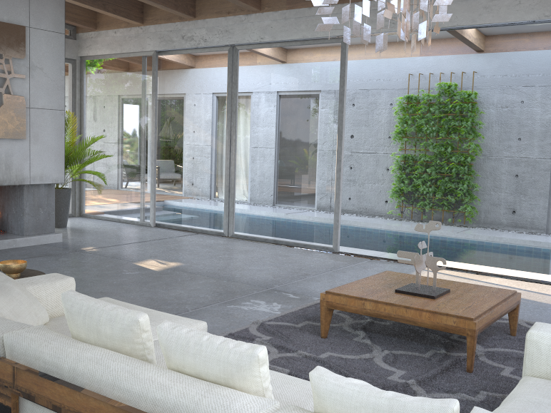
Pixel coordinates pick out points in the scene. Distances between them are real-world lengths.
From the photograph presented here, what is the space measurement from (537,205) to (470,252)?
8.03 feet

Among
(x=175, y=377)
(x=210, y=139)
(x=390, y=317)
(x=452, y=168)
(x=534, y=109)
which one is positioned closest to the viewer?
(x=175, y=377)

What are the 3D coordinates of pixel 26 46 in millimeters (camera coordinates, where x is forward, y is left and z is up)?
(7677, 3008, 1934)

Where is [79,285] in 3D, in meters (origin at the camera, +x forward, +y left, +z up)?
(5.90, 1.82, -0.74)

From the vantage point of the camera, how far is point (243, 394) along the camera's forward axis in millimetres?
2125

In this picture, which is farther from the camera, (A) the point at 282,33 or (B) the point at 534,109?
(B) the point at 534,109

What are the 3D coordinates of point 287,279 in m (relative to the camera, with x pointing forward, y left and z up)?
(6.44, -0.13, -0.75)

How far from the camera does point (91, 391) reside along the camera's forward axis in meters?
2.40

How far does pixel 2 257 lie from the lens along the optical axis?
712 centimetres

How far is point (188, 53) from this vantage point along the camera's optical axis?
9463 millimetres

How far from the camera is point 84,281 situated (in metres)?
6.09

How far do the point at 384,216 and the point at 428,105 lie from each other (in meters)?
2.28

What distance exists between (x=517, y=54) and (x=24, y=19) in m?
7.75

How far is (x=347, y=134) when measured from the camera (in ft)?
41.5

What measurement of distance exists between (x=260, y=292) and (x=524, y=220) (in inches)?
260

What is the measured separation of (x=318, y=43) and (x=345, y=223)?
434 centimetres

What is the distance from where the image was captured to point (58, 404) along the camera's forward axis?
2.48 metres

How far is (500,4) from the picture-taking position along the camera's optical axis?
6669mm

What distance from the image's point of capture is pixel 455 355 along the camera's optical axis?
4220 millimetres

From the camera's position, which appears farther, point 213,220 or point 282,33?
point 213,220

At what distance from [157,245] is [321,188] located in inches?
89.6

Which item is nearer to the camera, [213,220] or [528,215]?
[213,220]

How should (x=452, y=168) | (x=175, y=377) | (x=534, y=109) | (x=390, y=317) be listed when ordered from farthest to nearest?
(x=452, y=168) > (x=534, y=109) > (x=390, y=317) > (x=175, y=377)
